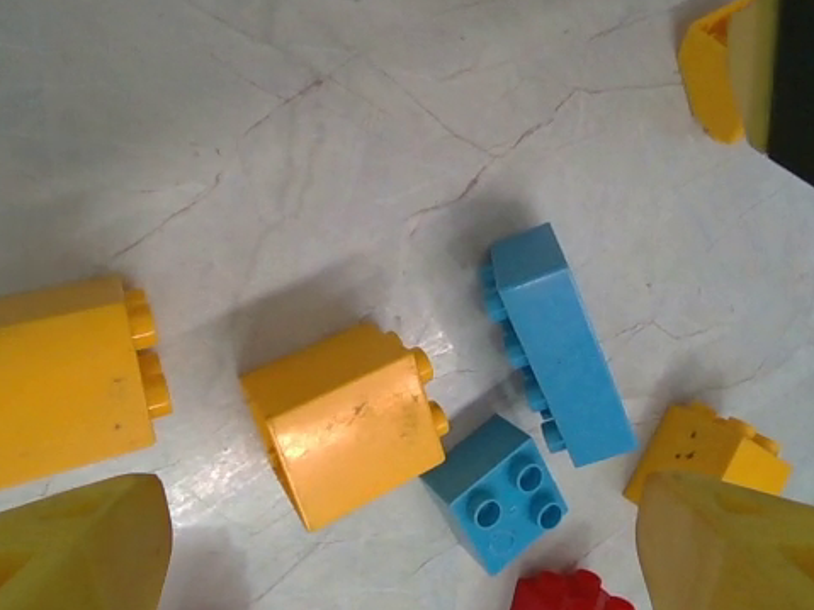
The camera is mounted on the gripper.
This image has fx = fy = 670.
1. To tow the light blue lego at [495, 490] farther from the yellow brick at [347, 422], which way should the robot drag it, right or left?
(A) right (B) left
A
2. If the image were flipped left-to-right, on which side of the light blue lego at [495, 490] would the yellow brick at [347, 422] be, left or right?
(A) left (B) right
B
